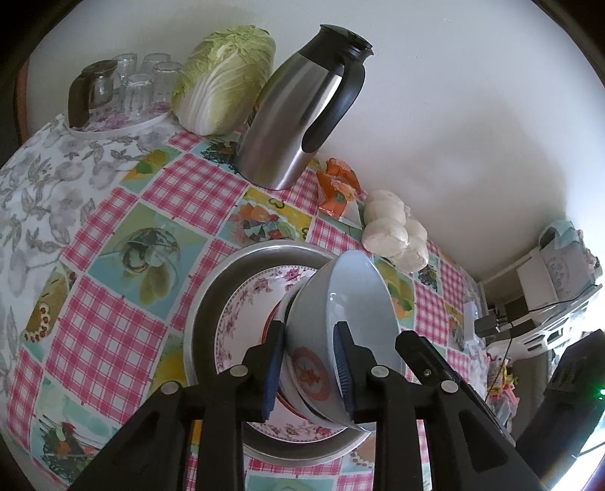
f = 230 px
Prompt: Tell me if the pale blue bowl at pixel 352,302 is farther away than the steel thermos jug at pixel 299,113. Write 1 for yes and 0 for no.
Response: 0

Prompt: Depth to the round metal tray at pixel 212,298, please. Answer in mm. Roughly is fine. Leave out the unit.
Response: 186

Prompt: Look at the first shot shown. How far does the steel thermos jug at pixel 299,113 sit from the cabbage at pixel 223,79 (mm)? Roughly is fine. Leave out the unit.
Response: 126

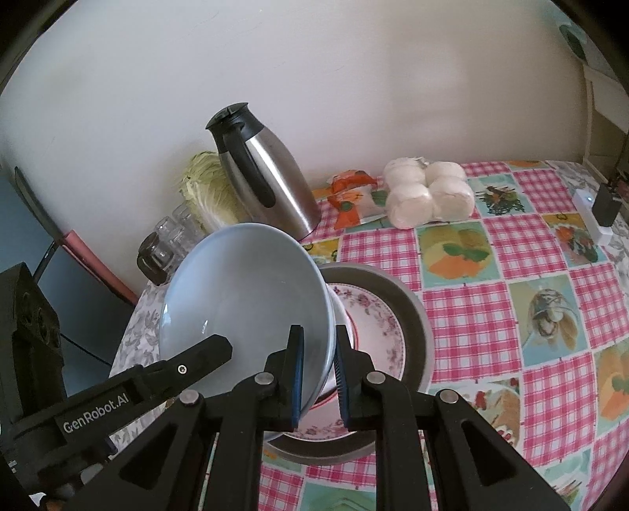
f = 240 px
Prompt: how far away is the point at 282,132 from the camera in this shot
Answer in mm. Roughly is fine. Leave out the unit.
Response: 476

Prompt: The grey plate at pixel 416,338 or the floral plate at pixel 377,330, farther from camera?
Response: floral plate

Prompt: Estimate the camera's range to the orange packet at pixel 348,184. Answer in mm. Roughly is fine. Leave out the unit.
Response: 448

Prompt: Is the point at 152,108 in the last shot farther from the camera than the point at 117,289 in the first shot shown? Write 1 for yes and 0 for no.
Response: 1

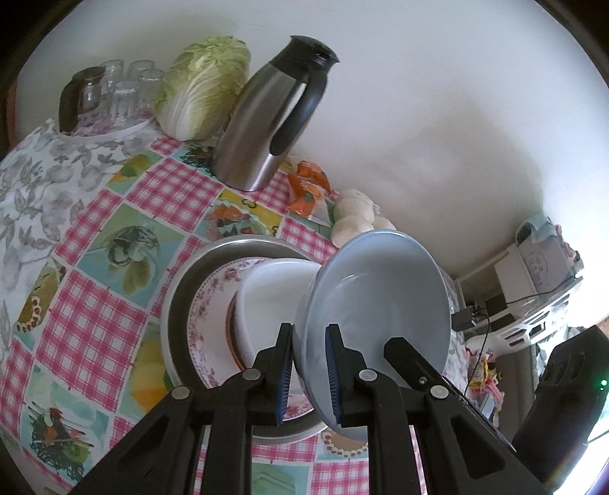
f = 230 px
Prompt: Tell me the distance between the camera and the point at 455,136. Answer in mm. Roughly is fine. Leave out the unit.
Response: 407

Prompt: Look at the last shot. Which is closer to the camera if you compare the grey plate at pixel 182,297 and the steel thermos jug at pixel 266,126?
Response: grey plate

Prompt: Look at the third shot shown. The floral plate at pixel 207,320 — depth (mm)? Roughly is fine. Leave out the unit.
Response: 219

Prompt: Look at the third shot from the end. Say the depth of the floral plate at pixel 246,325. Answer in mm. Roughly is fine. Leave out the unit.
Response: 212

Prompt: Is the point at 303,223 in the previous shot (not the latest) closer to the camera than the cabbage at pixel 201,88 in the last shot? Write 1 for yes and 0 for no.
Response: 0

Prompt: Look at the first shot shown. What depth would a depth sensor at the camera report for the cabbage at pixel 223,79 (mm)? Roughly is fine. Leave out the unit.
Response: 232

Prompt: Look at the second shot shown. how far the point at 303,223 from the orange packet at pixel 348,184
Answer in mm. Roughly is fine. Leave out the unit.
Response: 120

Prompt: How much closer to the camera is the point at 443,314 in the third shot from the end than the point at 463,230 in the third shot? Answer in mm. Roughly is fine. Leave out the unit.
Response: 165

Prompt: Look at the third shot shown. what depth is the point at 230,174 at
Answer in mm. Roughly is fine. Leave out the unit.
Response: 354

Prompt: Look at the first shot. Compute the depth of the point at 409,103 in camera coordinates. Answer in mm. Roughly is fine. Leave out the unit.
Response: 353

